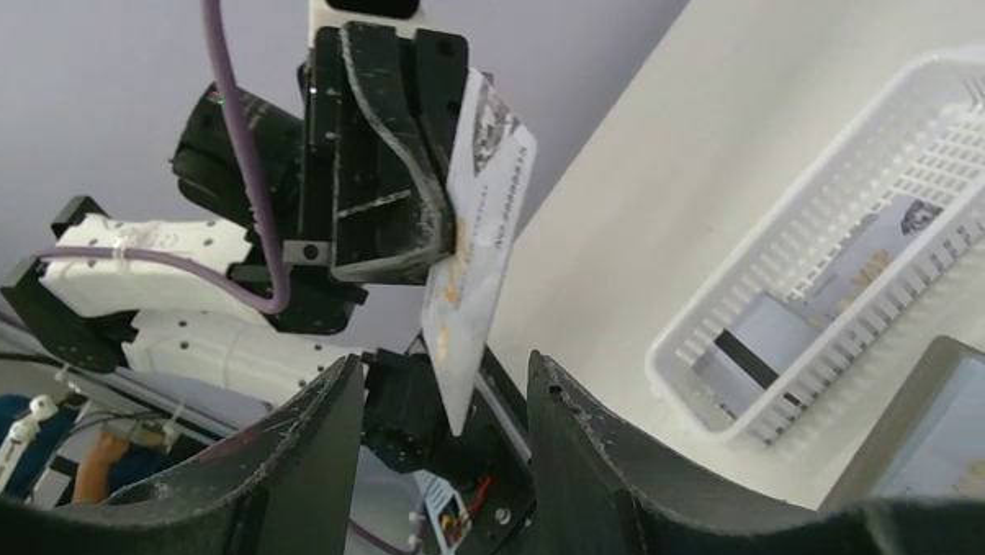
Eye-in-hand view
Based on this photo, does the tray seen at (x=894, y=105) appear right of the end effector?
yes

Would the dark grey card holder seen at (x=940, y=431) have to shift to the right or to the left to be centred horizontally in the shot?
left

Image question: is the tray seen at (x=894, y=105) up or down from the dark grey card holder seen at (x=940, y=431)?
up

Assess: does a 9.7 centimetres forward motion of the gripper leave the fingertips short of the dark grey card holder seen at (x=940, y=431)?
no

